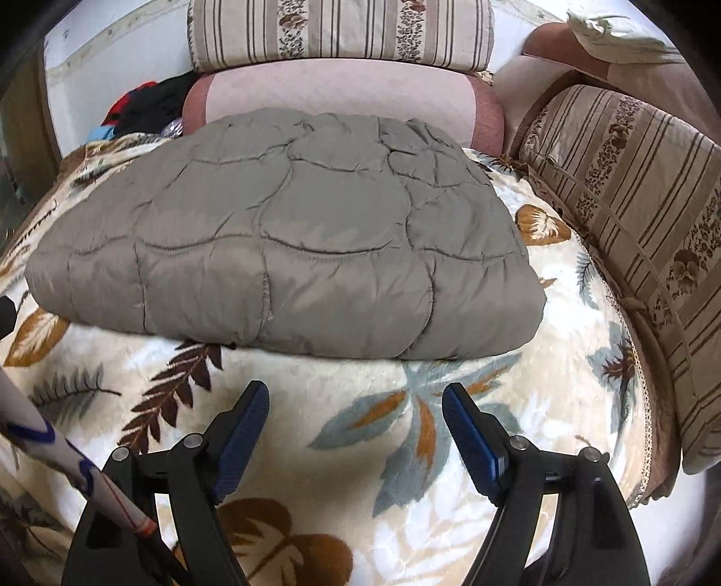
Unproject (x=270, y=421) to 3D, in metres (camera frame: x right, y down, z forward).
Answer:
(-0.059, 0.076, 0.174)

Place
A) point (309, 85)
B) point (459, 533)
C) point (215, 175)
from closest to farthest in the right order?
1. point (459, 533)
2. point (215, 175)
3. point (309, 85)

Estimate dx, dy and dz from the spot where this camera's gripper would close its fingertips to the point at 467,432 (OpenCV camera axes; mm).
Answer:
(39, 7, -42)

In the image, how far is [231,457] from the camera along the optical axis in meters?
0.072

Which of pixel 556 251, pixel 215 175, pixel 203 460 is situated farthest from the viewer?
pixel 556 251

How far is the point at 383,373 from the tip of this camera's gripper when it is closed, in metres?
0.081

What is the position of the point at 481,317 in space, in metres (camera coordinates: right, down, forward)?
(0.082, 0.004, 0.167)

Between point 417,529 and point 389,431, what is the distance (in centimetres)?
7.5

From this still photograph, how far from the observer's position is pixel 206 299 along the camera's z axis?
15.3 cm

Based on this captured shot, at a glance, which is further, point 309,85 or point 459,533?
point 309,85

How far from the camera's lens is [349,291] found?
0.157 meters

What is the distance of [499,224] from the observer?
0.191 metres

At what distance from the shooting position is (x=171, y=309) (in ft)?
0.510

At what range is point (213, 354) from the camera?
20.1 centimetres

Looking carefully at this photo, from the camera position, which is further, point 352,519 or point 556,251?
point 556,251

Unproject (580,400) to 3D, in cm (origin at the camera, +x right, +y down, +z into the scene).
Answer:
(20.5, 8.2, 18.1)

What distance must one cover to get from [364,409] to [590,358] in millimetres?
243

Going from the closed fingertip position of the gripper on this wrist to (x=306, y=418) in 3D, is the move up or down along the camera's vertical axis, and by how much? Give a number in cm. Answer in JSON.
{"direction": "down", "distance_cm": 3.8}

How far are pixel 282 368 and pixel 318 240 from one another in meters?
0.101

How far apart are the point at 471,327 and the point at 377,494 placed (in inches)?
4.94

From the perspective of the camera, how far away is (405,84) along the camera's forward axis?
0.454m

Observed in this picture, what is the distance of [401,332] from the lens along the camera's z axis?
0.168m

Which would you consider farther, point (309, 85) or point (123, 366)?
point (309, 85)

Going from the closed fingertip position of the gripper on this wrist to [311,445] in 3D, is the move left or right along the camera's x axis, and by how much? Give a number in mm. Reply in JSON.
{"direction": "left", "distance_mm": 31}

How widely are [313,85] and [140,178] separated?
46.2 cm

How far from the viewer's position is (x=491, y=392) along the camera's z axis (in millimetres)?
193

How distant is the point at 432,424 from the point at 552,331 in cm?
16.6
